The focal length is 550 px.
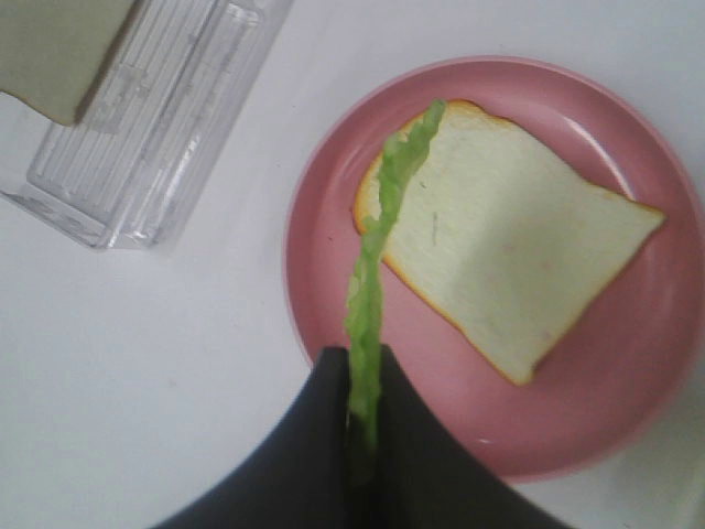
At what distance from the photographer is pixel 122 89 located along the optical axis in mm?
375

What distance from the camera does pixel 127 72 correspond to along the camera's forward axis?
37.5 centimetres

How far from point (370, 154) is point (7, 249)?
0.265 m

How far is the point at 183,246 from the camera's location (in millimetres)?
350

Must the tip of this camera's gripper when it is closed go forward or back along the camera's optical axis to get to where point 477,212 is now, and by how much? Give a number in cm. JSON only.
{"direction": "forward", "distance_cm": 15.7}

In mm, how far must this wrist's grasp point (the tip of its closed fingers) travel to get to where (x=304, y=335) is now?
175

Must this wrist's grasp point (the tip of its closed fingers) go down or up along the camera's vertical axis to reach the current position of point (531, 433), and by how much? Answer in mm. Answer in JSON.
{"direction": "down", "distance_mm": 62}

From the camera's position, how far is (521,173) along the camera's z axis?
276 millimetres

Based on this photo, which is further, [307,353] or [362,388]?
[307,353]

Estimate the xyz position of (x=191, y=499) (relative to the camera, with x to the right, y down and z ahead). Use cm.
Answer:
(-9.4, 14.9, 32.4)

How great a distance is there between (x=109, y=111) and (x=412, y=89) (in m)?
0.210

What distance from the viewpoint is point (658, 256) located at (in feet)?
0.886

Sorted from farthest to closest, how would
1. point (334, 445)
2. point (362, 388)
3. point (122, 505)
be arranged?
point (122, 505)
point (362, 388)
point (334, 445)

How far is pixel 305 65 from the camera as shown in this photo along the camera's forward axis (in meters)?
0.346

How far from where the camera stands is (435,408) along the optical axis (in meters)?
0.288

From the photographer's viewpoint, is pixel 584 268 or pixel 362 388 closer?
pixel 362 388

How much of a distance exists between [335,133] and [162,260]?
14.2 centimetres

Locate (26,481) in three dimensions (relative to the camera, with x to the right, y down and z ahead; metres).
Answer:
(-0.208, 0.151, 0.354)

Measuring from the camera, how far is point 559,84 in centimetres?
28.3

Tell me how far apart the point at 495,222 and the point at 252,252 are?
0.482 ft

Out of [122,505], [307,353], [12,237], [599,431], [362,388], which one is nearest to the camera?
[362,388]

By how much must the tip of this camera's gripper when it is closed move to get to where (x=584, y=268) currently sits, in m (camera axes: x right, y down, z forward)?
(0.109, -0.020, 0.141)

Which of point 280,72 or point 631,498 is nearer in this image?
point 631,498

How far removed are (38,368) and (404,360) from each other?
244 millimetres

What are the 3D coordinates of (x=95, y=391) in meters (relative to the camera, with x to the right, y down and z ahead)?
(-0.163, 0.093, 0.351)

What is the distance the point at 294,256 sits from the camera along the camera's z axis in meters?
0.302

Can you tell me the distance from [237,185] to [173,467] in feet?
0.570
